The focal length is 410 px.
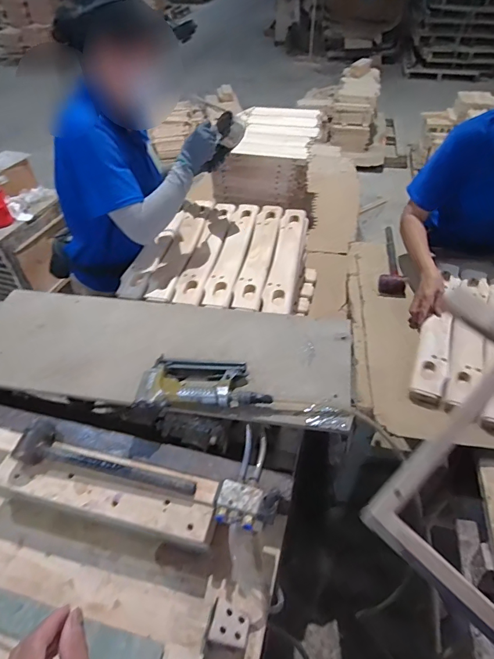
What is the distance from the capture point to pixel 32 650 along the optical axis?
1.199 ft

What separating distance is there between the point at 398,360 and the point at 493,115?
0.688 metres

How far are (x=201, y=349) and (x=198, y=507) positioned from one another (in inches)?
12.22

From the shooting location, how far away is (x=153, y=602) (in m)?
0.664

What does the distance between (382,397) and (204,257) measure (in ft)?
1.947

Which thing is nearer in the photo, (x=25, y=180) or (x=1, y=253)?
(x=1, y=253)

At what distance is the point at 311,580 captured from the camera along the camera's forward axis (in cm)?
135.5

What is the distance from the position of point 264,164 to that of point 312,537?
4.207 feet

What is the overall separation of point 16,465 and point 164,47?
1.063 metres

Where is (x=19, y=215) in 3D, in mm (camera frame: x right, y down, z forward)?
(-1103, -551, 1994)

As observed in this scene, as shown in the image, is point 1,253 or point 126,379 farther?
point 1,253

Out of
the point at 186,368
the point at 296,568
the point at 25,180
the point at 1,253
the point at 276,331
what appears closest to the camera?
the point at 186,368

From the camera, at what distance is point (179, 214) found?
129.7cm

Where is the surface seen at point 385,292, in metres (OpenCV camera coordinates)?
(0.394, -0.105, 1.174)

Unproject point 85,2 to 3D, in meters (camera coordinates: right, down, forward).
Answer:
(-0.366, -0.740, 0.929)

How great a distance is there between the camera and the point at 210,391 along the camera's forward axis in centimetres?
75.7

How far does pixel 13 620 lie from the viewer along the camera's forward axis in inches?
24.67

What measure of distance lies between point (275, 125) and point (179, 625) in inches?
60.99

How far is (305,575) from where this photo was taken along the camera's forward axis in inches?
53.48

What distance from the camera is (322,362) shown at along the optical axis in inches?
33.00

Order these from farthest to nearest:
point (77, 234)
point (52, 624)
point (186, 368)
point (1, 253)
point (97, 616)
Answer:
point (1, 253), point (77, 234), point (186, 368), point (97, 616), point (52, 624)

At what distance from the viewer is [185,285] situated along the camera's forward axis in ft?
3.468

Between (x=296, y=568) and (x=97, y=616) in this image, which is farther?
(x=296, y=568)
